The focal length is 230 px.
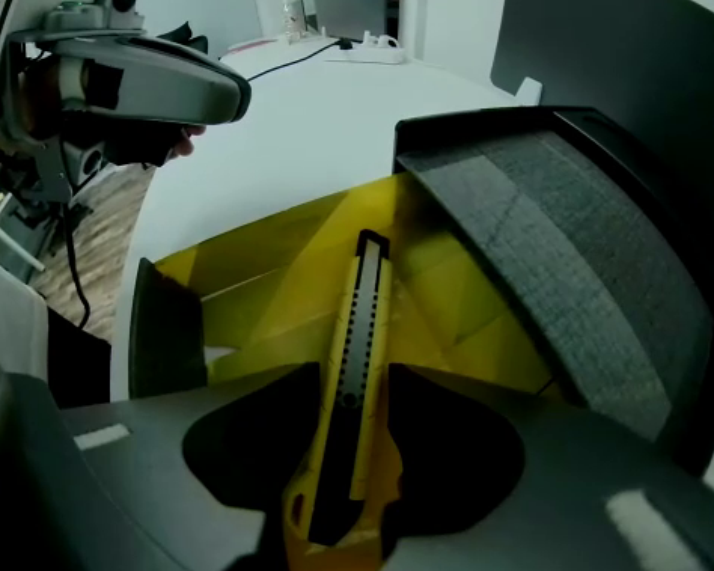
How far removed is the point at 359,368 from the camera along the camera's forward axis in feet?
0.361

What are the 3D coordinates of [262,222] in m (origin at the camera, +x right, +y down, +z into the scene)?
(-0.049, -0.032, 0.110)

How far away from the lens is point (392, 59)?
1.248 feet

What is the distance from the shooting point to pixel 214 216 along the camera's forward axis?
0.177 m

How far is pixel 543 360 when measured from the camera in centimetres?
11.1

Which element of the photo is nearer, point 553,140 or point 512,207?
point 512,207

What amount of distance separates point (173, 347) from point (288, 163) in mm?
191

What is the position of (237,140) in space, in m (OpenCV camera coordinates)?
(-0.158, -0.185, 0.239)

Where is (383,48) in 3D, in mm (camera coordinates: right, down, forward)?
(68, -573, 381)

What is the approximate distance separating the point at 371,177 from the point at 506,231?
0.137 meters

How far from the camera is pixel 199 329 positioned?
12.7 cm

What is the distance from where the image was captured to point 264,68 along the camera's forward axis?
0.452m

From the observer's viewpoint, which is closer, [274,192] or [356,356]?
[356,356]

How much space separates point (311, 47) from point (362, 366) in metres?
1.074

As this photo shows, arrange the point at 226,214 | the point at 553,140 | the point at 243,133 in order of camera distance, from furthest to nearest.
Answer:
the point at 243,133 > the point at 226,214 > the point at 553,140

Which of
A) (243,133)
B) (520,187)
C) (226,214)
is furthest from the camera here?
(243,133)

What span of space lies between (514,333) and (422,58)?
799 millimetres

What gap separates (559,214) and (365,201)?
10.4cm

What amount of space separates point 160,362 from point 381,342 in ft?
0.355

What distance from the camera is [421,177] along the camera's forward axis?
101 mm

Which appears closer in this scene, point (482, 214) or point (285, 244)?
point (482, 214)

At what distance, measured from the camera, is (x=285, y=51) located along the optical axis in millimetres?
579

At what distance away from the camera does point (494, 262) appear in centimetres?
7.8
